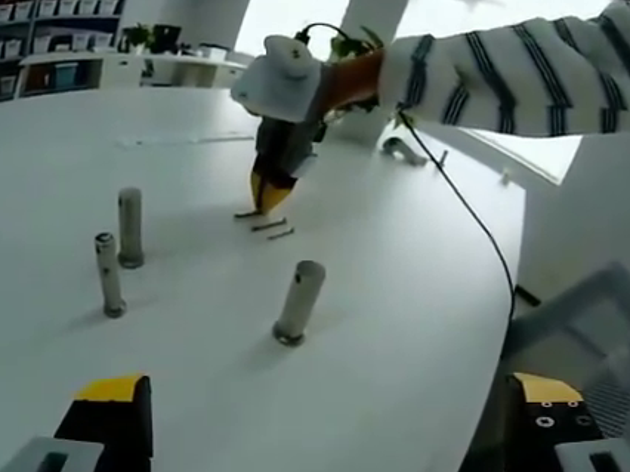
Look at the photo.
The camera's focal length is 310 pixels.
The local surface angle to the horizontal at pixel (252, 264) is 0°.
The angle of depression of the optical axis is 30°.
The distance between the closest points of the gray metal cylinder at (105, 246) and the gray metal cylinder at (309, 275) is 11.1 centimeters.
